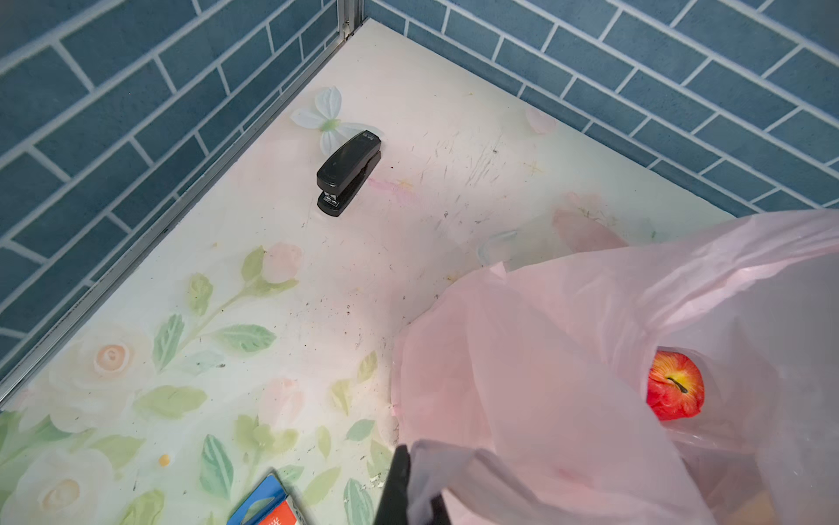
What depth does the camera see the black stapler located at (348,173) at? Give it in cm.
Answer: Depth: 31.9 cm.
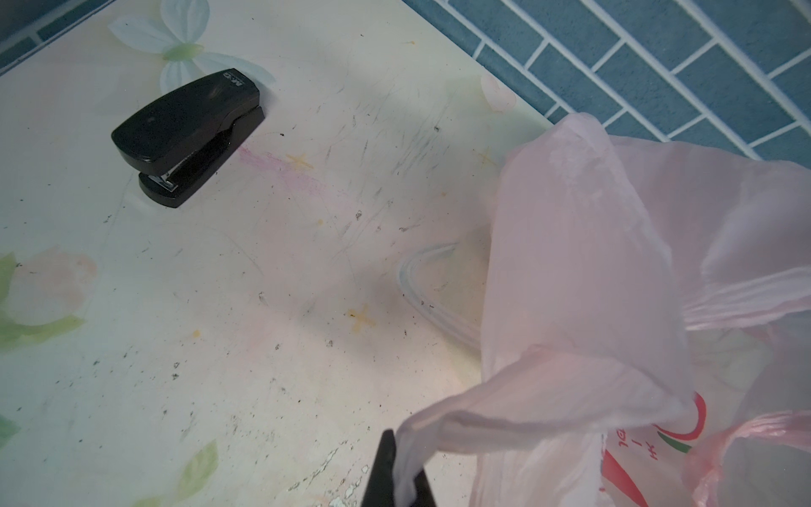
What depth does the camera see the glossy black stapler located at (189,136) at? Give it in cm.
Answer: Depth: 18.2 cm.
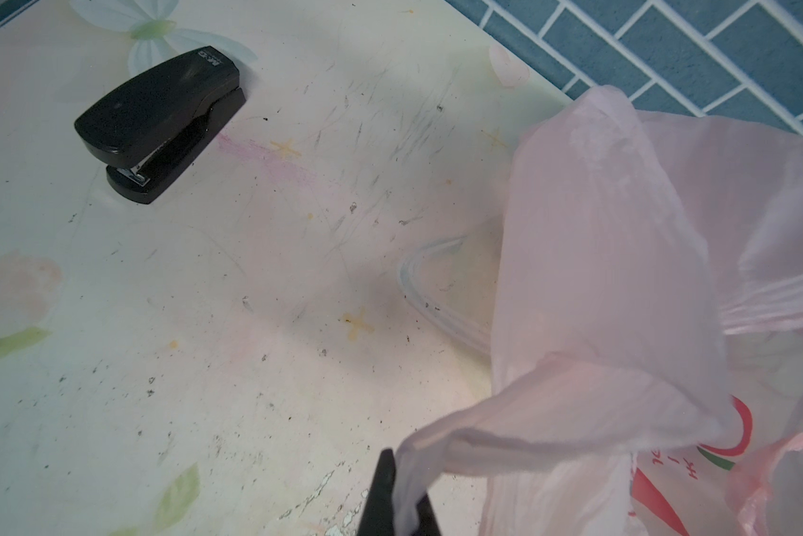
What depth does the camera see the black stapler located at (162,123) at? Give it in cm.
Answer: Depth: 18.4 cm.
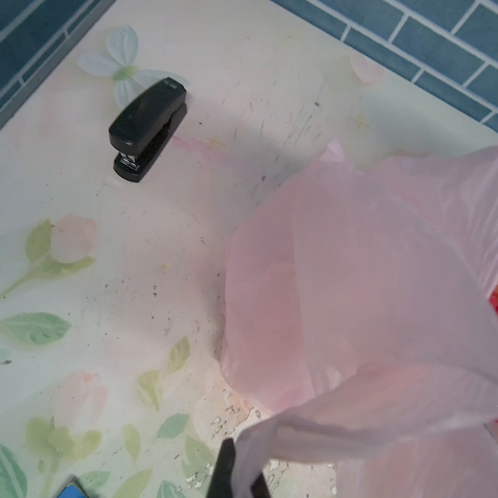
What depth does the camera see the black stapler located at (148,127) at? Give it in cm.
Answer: Depth: 26.5 cm.
